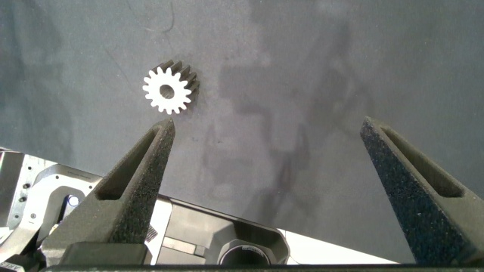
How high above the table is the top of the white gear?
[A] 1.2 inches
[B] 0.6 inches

A

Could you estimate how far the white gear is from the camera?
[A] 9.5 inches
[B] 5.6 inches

A

